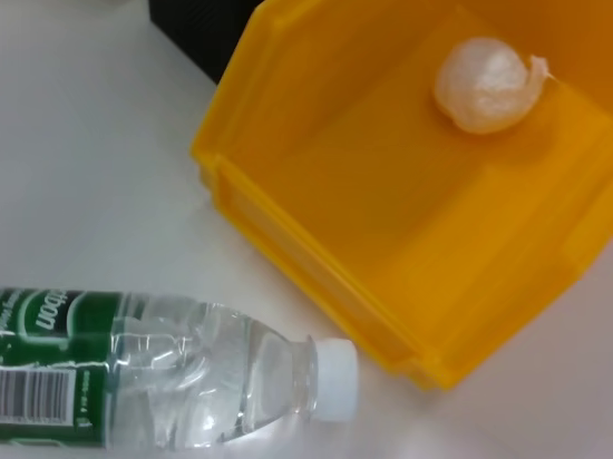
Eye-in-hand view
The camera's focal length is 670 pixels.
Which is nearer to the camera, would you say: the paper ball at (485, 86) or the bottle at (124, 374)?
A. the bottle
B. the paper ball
A.

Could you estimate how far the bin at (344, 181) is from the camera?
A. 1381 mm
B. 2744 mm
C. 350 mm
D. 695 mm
C.

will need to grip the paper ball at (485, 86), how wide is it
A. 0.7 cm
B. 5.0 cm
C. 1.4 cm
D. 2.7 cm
B.

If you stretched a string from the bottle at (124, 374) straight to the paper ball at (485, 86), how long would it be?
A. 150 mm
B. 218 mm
B.

